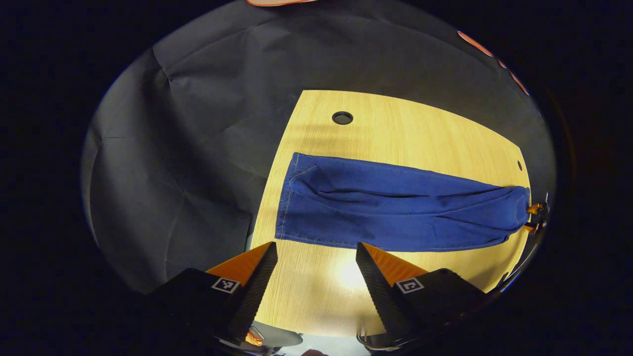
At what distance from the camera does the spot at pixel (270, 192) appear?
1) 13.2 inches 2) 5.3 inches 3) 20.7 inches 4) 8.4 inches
1
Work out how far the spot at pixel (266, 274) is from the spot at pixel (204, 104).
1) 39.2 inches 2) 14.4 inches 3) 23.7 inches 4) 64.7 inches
3
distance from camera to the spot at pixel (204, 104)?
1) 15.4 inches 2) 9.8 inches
1
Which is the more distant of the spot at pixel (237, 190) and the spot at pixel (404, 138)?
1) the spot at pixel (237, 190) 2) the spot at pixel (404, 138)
1
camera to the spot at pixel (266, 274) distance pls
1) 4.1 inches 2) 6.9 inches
1
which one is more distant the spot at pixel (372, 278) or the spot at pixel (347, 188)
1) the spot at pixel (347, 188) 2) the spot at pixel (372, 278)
1
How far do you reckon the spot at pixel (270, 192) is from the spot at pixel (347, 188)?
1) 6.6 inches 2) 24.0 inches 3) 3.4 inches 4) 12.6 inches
1
